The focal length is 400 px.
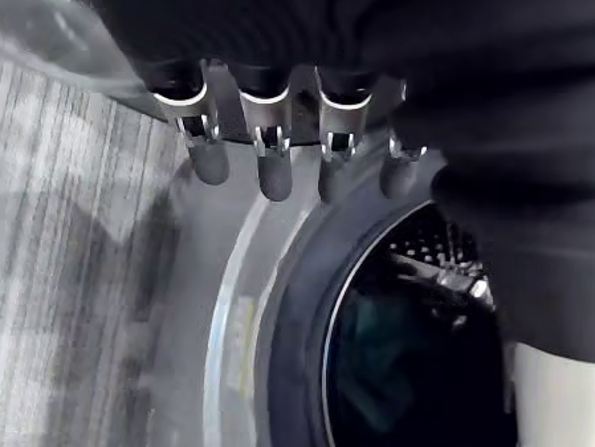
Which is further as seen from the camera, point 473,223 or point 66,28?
point 66,28

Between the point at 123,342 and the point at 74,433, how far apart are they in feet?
0.39

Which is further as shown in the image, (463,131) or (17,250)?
(17,250)

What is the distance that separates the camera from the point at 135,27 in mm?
92

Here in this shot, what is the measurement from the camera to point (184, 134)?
0.546 ft

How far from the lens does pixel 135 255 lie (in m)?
0.60

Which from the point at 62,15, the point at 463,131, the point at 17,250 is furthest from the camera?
the point at 17,250

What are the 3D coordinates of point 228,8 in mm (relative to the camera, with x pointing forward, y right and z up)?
(80, -12, 39)

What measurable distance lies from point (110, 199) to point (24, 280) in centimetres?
13.9

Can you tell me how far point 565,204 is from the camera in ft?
0.16

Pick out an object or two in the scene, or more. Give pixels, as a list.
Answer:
- drum [423,439]

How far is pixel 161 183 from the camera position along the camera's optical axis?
625 millimetres

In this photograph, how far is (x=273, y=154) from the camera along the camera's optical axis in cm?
18.0

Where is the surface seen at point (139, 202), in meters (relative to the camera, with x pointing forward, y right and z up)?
(0.608, -0.219, 0.028)

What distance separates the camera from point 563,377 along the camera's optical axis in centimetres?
6.5

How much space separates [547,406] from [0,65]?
657 mm

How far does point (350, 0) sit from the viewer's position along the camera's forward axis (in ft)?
0.21

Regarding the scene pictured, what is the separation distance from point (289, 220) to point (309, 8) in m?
0.29
